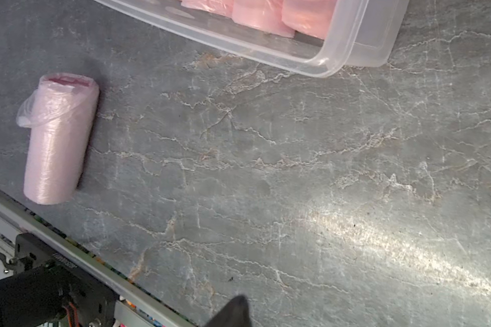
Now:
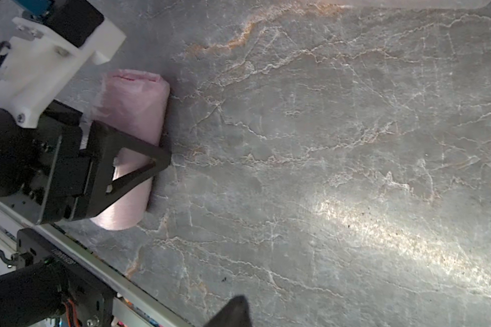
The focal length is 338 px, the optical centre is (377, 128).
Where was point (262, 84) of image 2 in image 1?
[272, 92]
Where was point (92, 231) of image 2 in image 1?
[95, 235]
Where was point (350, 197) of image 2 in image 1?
[356, 197]
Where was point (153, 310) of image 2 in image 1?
[157, 312]
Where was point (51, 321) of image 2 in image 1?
[48, 326]
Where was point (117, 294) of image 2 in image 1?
[120, 297]
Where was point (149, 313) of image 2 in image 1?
[152, 315]
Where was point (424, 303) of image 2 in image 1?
[425, 296]
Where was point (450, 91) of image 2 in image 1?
[450, 100]
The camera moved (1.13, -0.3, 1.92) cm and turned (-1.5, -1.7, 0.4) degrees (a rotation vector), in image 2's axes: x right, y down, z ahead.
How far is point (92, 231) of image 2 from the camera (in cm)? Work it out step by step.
Match in image 1: (95, 235)
Lens distortion: small, but non-square pixels can throw off triangulation
Estimated depth ≈ 38.7 cm
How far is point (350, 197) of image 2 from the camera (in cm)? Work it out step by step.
Match in image 1: (356, 197)
Lens distortion: small
Corrected for the turn = (356, 197) rotated by (1.5, 1.7, -0.4) degrees = (367, 188)
Shift in x = 367 - 350 = 17 px
Pixels from centre = 367 - 377 = -10 px
Depth = (focal length · move right - pixels from centre · move ahead) / shift = (338 · 1.13 - (-10) · 1.92) / 17 = (381.94 - (-19.2)) / 17 = 401.14 / 17 = 23.6 cm
